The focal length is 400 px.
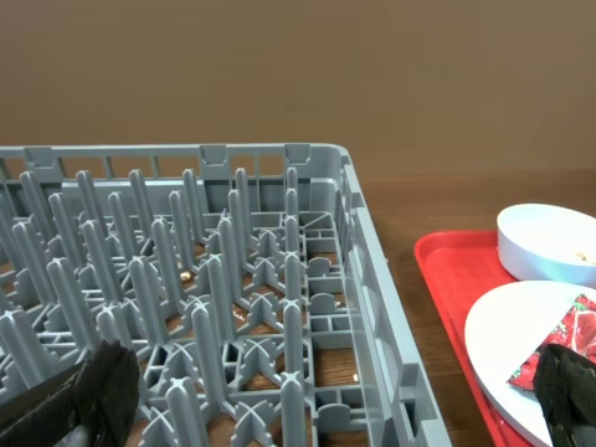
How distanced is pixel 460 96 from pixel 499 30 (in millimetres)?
100

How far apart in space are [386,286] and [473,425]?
4.77 inches

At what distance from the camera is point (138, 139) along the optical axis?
1.928 feet

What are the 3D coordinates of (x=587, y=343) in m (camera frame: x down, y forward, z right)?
(0.092, 0.286, 0.222)

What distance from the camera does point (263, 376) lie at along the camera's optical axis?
0.29 m

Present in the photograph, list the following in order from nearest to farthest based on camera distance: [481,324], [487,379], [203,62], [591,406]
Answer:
[591,406] → [487,379] → [481,324] → [203,62]

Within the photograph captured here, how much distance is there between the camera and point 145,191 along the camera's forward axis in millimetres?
434

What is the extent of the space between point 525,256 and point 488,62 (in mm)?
335

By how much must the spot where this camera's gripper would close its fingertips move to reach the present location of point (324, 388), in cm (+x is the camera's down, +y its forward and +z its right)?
(7.7, 17.6, 1.0)

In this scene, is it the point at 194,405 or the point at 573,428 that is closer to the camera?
the point at 573,428

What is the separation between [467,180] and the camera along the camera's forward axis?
1.997 feet

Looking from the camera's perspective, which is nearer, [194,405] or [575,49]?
[194,405]

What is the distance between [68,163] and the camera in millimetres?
485

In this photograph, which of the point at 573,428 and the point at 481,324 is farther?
the point at 481,324

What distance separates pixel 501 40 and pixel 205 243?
1.600 feet

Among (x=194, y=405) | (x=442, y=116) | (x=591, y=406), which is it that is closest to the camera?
(x=591, y=406)

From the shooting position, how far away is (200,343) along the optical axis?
0.795 ft

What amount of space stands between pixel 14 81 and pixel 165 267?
0.39 metres

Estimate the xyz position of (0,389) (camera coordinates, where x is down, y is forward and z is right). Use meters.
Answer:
(0.113, 0.292, -0.201)

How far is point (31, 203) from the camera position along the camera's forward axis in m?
0.47

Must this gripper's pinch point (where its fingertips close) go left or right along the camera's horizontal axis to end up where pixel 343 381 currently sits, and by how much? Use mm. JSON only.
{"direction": "right", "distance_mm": 25}

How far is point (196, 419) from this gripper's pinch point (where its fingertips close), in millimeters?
133

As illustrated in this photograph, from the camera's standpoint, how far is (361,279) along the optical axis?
29.4 cm

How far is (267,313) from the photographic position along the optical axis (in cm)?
33.0

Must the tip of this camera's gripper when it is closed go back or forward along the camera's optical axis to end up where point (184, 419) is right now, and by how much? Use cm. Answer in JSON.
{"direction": "forward", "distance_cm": 10.0}

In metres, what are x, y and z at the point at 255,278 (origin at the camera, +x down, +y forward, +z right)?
(0.050, 0.369, -0.038)

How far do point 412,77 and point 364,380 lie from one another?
17.63 inches
